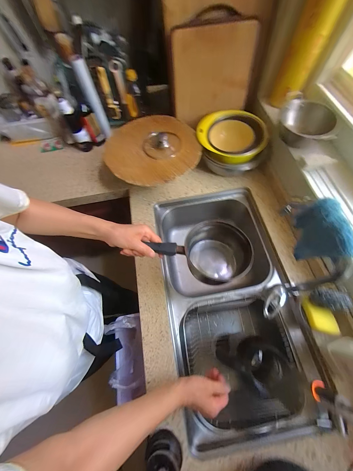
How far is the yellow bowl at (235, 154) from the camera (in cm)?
71.5
